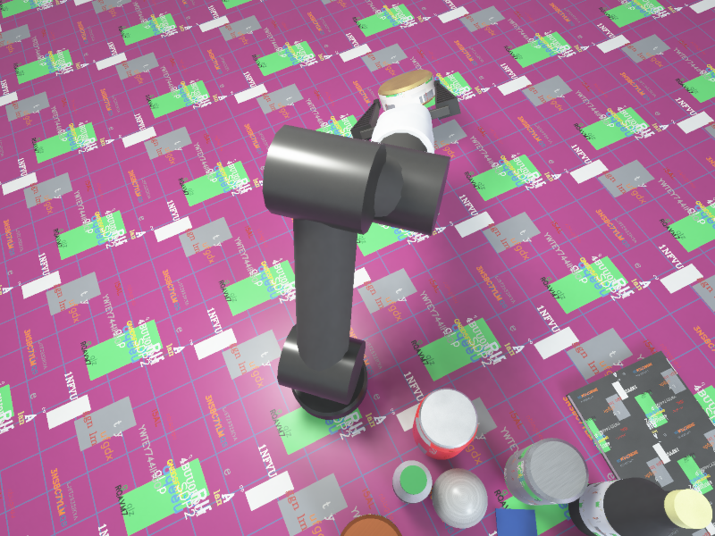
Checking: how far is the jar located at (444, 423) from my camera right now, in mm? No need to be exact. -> 579
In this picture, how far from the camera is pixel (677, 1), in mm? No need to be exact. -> 1018
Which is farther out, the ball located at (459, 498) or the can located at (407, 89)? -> can
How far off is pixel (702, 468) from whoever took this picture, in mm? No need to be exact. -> 634
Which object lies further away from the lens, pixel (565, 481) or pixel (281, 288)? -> pixel (281, 288)
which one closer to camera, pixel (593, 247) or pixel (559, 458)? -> pixel (559, 458)
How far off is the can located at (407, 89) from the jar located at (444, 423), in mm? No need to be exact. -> 459
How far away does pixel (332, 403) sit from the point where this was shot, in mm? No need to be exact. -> 672
